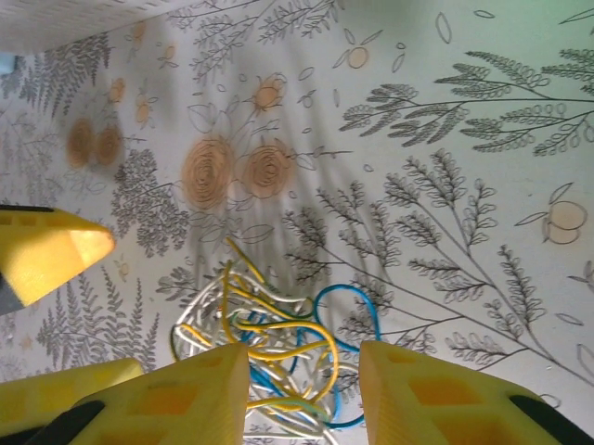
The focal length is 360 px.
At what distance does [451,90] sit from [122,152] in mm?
209

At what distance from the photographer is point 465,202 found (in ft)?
0.416

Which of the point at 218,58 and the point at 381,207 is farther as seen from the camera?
the point at 218,58

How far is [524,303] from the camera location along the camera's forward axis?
4.52 inches

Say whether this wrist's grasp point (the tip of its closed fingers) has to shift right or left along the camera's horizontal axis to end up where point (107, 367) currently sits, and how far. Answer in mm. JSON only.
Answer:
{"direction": "left", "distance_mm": 71}

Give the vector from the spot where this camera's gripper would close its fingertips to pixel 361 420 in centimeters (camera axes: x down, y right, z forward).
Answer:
(4.2, 2.3, 4.7)

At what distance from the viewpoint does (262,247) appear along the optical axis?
174mm

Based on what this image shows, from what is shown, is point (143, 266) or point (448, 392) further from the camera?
point (143, 266)

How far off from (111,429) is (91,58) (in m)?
0.301

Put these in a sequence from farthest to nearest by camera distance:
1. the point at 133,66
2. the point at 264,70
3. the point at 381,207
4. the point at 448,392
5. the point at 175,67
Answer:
the point at 133,66 → the point at 175,67 → the point at 264,70 → the point at 381,207 → the point at 448,392

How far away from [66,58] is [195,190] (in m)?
0.207

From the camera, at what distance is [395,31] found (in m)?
0.145

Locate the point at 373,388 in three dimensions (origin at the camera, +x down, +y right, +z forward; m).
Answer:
(0.037, 0.016, 0.079)

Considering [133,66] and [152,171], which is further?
[133,66]

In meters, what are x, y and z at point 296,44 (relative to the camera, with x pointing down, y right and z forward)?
(-0.084, -0.001, 0.171)

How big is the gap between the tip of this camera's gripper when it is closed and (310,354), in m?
0.066

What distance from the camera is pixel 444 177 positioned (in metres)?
0.131

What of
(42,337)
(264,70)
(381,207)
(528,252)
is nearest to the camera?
(528,252)

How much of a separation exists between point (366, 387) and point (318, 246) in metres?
0.076

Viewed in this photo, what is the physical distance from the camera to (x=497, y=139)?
0.123m

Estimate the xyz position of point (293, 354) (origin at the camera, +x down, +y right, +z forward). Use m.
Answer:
(0.053, -0.002, 0.146)

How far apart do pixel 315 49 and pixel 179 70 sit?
0.314 ft

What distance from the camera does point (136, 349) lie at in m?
0.220

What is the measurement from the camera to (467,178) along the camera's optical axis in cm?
12.7

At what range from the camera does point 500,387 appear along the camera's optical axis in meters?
0.066

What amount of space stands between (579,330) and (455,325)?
0.035 m

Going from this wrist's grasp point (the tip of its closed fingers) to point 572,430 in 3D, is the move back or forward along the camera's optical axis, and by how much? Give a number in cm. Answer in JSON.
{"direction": "back", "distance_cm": 3.9}
